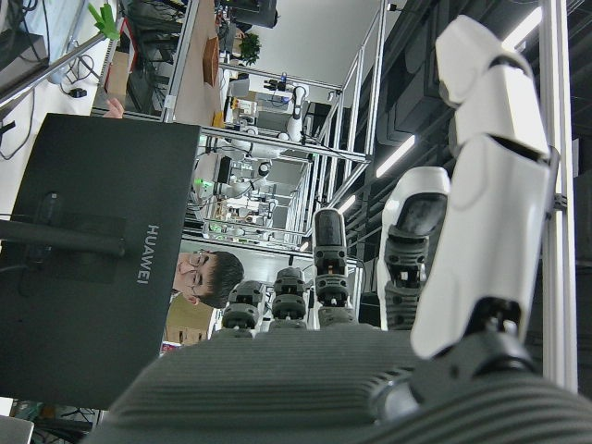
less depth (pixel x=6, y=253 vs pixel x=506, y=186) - pixel x=506, y=186
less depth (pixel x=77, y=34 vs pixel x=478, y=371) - pixel x=478, y=371
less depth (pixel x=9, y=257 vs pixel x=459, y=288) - pixel x=459, y=288
